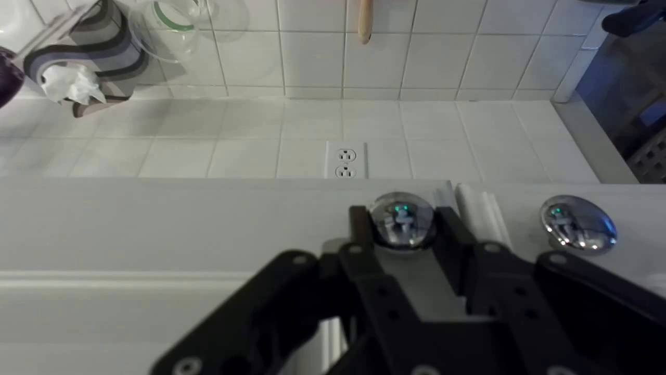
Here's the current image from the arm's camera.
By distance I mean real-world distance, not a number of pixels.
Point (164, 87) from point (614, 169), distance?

83.1 centimetres

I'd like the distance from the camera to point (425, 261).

17.1 centimetres

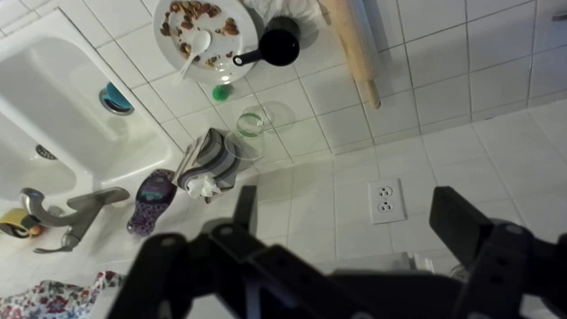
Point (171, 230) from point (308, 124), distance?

49.9 centimetres

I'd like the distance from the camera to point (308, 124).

82.1 centimetres

